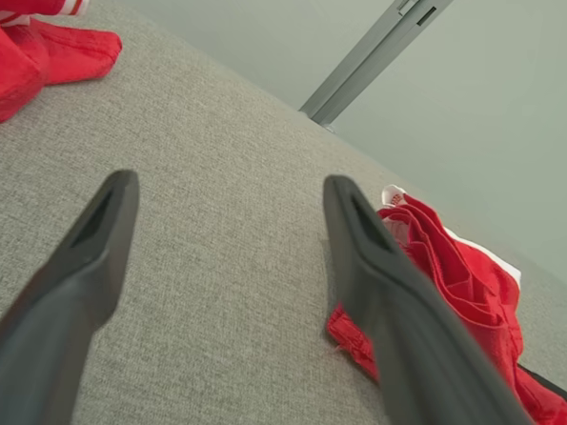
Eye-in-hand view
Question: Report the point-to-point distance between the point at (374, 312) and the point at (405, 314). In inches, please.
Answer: 0.3

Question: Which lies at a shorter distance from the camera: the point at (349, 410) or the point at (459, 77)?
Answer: point at (349, 410)

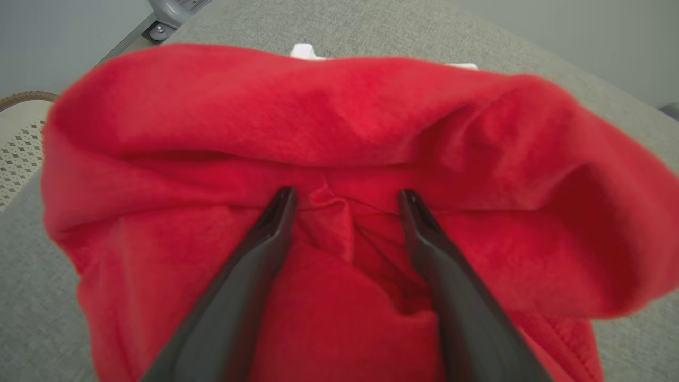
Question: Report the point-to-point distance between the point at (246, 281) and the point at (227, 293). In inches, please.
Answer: 0.2

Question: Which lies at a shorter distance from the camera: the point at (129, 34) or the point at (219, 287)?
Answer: point at (219, 287)

